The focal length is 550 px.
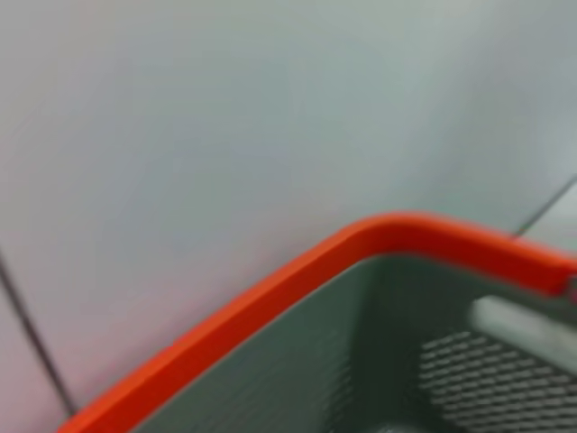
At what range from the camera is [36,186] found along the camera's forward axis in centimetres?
23.4

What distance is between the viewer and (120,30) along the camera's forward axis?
232 mm

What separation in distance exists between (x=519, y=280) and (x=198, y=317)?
185mm

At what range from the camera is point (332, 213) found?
37.4cm

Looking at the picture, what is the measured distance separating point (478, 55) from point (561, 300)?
20.7cm

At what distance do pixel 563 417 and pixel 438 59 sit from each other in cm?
24.3

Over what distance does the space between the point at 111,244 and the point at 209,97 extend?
87 millimetres

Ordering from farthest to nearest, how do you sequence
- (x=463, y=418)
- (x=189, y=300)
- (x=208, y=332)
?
(x=463, y=418), (x=189, y=300), (x=208, y=332)

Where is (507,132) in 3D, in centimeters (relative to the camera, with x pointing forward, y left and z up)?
(49.9, -20.2, 7.9)

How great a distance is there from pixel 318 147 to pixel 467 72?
0.155 m

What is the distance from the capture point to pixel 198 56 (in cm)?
26.0

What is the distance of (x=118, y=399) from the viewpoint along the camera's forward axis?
0.808 feet

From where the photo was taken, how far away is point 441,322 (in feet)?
1.167

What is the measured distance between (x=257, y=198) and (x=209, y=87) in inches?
3.00

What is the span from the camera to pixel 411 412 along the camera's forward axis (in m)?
0.420

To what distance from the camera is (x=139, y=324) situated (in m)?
0.300

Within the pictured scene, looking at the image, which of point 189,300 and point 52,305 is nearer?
point 52,305

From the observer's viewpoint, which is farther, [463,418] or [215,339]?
[463,418]

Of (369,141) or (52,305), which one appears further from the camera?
(369,141)

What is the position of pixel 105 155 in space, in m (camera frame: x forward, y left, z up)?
(0.249, 0.080, 0.029)

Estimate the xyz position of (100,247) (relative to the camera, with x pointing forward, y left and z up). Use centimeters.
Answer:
(26.6, 8.8, -1.3)

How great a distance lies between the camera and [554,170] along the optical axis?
0.619 metres

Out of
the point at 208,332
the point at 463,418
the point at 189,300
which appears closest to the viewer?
the point at 208,332
